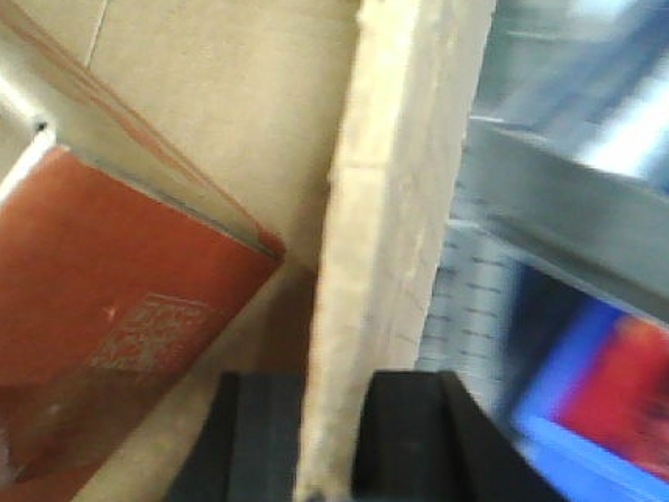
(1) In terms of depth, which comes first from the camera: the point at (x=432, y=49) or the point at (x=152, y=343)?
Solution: point at (x=432, y=49)
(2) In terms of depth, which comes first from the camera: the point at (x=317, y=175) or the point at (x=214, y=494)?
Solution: point at (x=214, y=494)
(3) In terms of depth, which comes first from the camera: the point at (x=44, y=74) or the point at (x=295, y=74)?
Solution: point at (x=44, y=74)
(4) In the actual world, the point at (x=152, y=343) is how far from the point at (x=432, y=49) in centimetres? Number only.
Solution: 14.2
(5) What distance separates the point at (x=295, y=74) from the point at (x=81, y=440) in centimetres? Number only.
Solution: 15.0
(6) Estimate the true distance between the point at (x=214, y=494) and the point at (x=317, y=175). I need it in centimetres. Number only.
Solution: 20.3
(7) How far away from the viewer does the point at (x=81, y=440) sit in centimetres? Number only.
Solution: 24.2
